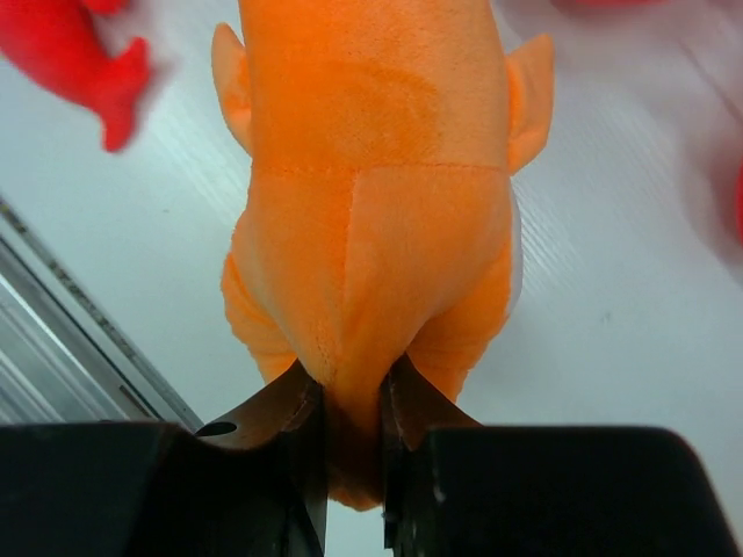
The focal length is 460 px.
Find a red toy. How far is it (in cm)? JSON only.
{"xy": [48, 35], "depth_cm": 23.7}
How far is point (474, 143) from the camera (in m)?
0.113
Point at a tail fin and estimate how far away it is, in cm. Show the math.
Pixel: (124, 78)
Edge pixels: (104, 146), (135, 40)
Span in pixels = sqrt((135 - 104)^2 + (146 - 40)^2) = 110 px
True span ≈ 6.4 cm
Distance from the camera = focal length * true span / span in pixels = 460 * 6.4 / 110 = 26.8 cm
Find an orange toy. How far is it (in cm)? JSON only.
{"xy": [386, 116], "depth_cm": 10.3}
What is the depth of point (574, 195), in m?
0.254
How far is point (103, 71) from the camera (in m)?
0.251
